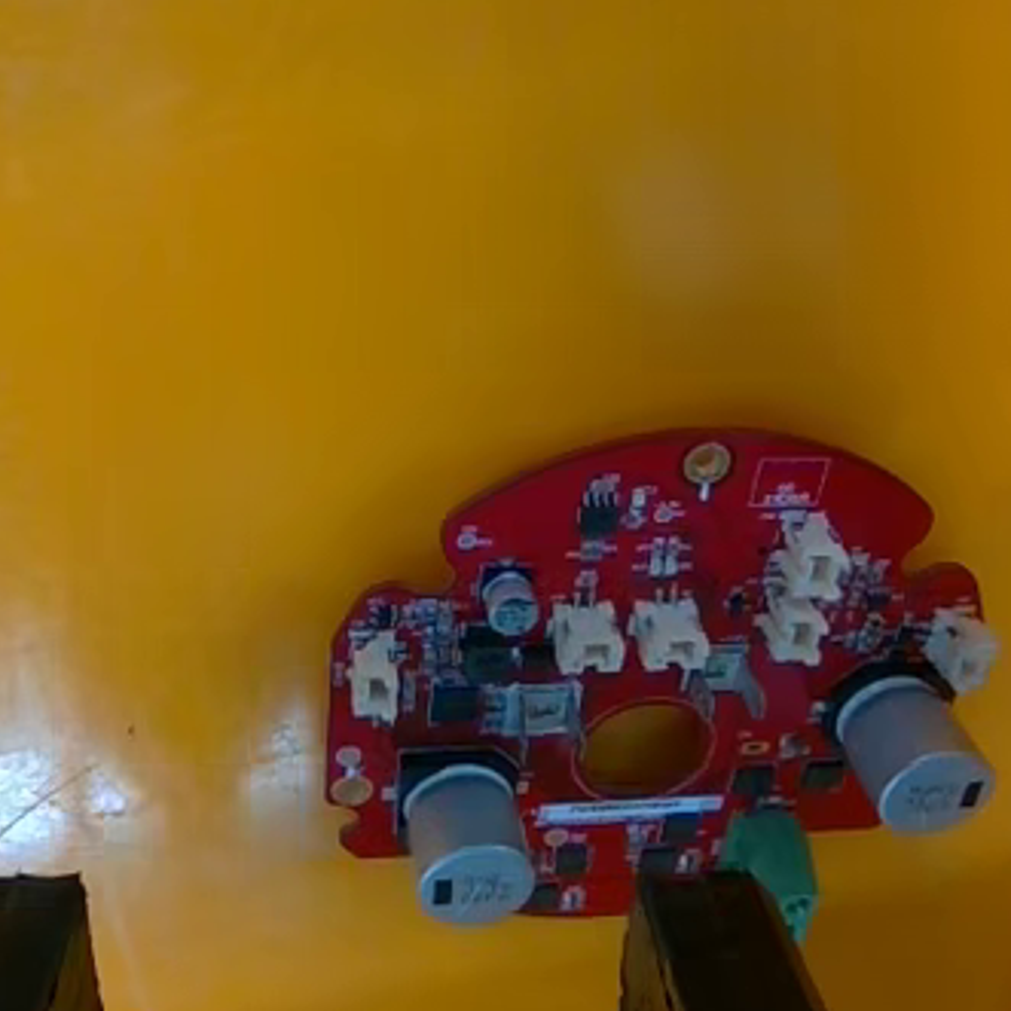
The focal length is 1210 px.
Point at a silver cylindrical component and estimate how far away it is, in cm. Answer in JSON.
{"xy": [465, 844], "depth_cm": 15.5}
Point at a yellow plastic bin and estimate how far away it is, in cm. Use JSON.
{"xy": [145, 44], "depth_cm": 14.1}
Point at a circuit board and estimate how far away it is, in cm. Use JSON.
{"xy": [633, 655], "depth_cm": 16.2}
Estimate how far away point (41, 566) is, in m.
0.161
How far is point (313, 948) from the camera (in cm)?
18.7
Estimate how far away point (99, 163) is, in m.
0.145
